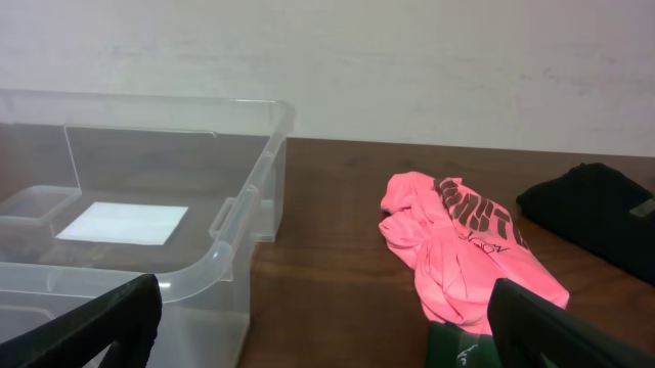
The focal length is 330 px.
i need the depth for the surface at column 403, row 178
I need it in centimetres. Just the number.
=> 39.9
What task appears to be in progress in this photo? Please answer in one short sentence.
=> A gripper appears to be handling crumpled fabric items on a table, possibly to place them in a clear bin.
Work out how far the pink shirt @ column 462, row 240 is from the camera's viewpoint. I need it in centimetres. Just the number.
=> 31.3
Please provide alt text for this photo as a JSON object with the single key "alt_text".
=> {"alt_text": "A clear plastic bin on a dark brown table beside crumpled pink, black and dark green items, with two black gripper fingers in the foreground."}
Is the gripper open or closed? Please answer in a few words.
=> The gripper is open.
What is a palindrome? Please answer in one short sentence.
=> A palindrome is a word or phrase that reads the same forwards and backwards.
